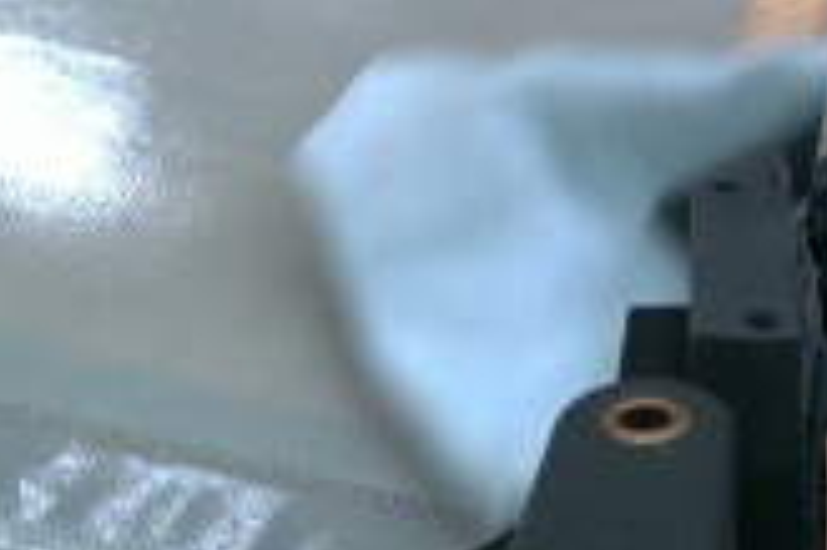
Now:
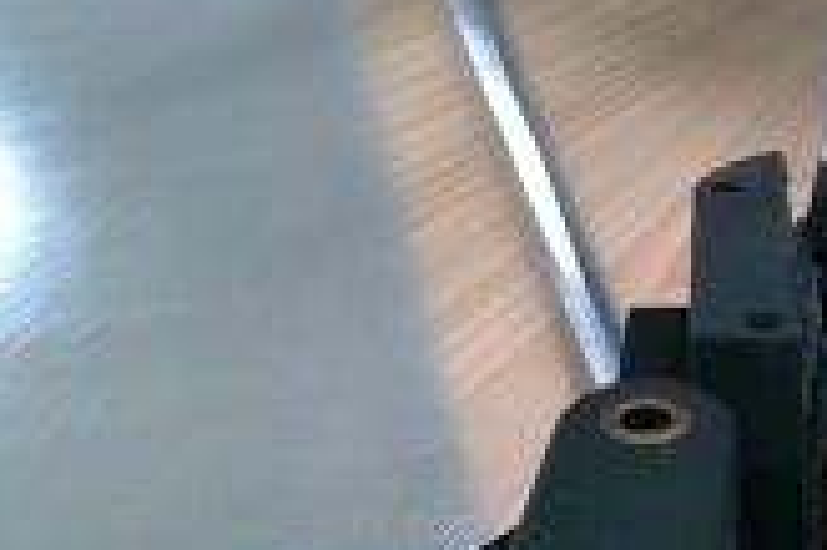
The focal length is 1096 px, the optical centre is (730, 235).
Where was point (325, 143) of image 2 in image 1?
hidden
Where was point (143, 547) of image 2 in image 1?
[355, 437]
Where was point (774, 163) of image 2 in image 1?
on the gripper
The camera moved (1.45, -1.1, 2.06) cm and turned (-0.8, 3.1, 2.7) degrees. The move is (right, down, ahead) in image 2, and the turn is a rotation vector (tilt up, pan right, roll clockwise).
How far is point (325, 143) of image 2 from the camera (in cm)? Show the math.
In image 1: hidden, so can't triangulate
Estimated depth ≈ 23.2 cm
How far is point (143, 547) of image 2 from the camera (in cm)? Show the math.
In image 1: (355, 437)
Lens distortion: small
Corrected for the turn = (355, 437) rotated by (0.8, -3.1, -2.7) degrees = (298, 444)
Disparity in x = 298 - 143 = 155 px
Pixels from centre = 298 - 730 = -432 px
Depth = (focal length * move right - pixels from centre * move ahead) / disparity = (1096 * 1.45 - (-432) * 2.06) / 155 = (1589.2 - (-889.92)) / 155 = 2479.12 / 155 = 16.0 cm
